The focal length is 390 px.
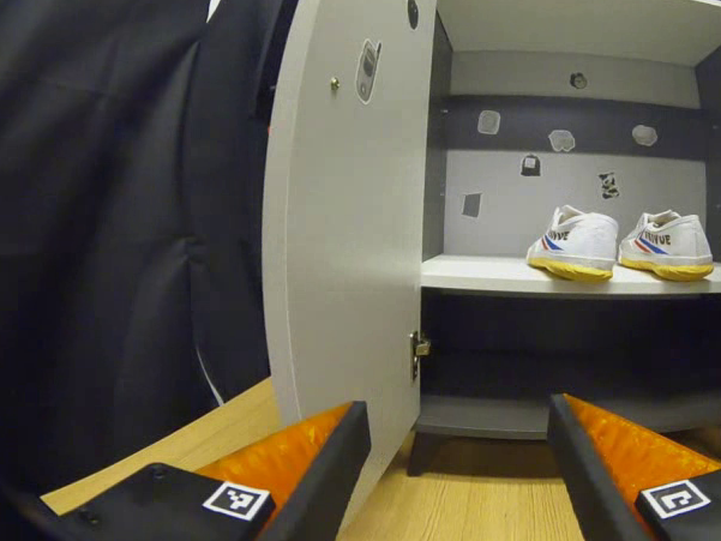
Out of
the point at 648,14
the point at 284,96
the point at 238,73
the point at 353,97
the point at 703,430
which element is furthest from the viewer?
the point at 238,73

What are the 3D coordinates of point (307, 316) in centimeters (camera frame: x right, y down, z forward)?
(-2.8, 2.7, 20.0)

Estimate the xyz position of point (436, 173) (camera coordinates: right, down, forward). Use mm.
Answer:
(114, -170, 565)

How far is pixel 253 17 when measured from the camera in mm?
913

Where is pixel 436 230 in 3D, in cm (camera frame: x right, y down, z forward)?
(12.0, -7.2, 60.1)

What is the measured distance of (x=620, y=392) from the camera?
1.322 ft

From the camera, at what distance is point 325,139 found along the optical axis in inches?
7.84

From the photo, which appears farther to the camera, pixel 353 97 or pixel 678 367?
pixel 678 367

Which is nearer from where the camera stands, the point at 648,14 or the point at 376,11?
the point at 376,11

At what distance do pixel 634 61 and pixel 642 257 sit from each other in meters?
0.466

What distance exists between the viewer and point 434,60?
1.550ft

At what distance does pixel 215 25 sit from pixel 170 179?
0.575 metres

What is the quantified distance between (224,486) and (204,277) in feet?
3.194

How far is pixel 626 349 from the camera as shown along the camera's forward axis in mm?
545

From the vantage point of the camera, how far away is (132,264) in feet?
2.677

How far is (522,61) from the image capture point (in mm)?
561

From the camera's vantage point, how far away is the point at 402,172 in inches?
13.06

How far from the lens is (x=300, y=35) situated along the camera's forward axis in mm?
163

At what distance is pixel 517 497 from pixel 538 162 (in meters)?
0.606

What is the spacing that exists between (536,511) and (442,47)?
0.776 meters

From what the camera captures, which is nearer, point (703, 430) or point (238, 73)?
point (703, 430)

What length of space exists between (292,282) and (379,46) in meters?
0.208

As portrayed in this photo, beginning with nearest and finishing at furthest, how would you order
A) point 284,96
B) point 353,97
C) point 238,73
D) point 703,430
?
point 284,96
point 353,97
point 703,430
point 238,73
